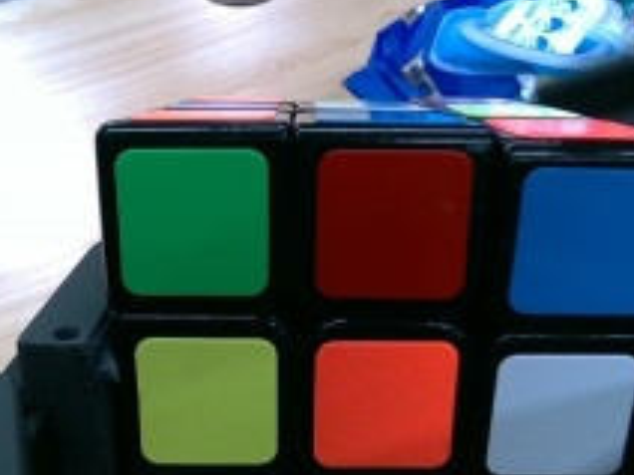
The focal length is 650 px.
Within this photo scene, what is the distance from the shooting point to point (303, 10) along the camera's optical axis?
441 mm

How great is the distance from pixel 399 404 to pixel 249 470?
0.77 inches

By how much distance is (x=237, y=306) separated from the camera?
7.3cm

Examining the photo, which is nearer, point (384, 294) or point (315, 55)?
point (384, 294)

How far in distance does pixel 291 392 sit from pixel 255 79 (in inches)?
12.35

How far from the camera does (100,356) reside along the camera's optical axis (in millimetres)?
74

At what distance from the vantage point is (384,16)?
0.437 meters

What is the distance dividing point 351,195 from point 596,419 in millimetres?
39

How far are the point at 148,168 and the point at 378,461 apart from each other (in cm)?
4.3

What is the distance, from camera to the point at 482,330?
74mm

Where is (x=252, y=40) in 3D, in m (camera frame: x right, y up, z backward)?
(-0.040, 0.122, -0.405)

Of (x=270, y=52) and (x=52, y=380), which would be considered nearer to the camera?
(x=52, y=380)

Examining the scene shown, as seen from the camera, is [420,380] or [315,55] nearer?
[420,380]

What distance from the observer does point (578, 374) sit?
0.245 feet

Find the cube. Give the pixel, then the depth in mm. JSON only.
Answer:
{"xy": [387, 365], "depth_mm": 74}

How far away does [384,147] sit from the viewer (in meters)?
0.070

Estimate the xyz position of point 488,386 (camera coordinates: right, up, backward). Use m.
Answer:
(0.020, -0.017, -0.074)

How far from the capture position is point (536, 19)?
32.4 centimetres
